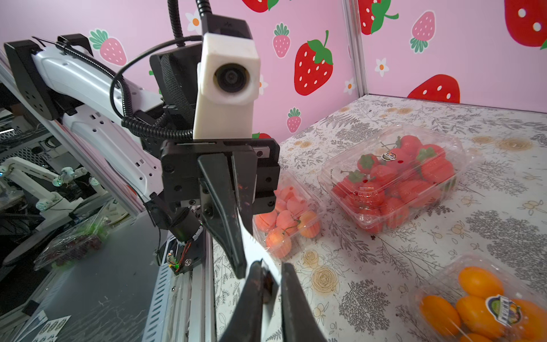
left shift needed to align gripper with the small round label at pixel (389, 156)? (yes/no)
no

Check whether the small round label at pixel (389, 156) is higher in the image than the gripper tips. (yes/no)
Yes.

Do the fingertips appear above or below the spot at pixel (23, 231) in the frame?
The fingertips appear below the spot at pixel (23, 231) in the frame.

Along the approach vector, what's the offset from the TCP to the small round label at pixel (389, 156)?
9.4 inches or so.

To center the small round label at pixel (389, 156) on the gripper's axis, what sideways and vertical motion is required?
Move 7.9 inches to the right and 1.6 inches down.

